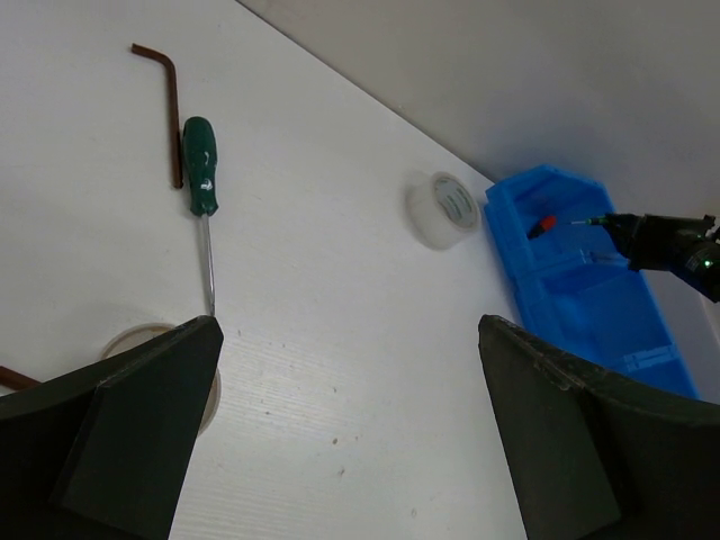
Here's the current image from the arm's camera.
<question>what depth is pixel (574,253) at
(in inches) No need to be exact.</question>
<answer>24 inches, roughly.</answer>
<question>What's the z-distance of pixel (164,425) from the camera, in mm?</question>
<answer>About 111 millimetres.</answer>
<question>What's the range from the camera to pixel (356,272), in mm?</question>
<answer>I'd say 492 millimetres.</answer>
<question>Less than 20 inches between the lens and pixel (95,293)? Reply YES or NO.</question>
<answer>YES</answer>
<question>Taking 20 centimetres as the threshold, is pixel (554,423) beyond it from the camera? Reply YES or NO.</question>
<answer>NO</answer>
